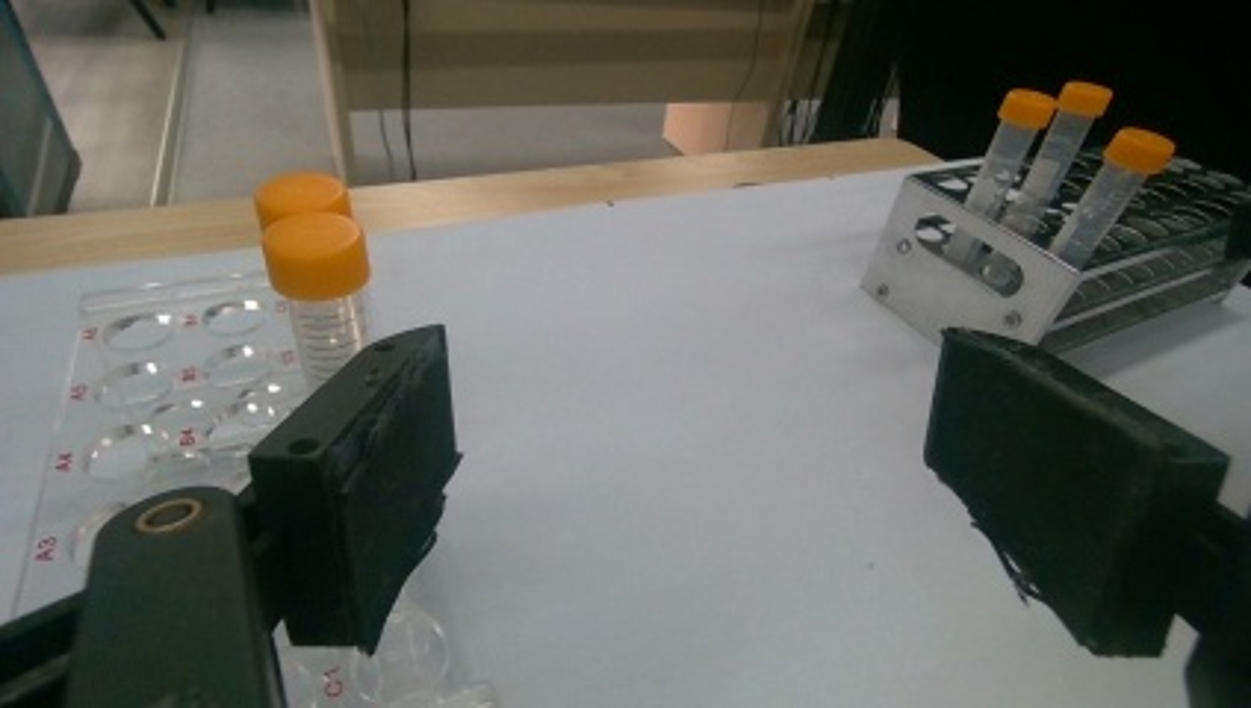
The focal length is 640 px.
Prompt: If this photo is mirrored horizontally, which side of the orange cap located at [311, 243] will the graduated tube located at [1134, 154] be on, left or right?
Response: Left

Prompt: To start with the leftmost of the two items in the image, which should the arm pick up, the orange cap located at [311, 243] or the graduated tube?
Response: The orange cap

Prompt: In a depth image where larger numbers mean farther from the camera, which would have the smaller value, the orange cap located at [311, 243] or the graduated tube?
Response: The orange cap

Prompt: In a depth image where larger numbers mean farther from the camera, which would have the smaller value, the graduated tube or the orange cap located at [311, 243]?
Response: The orange cap

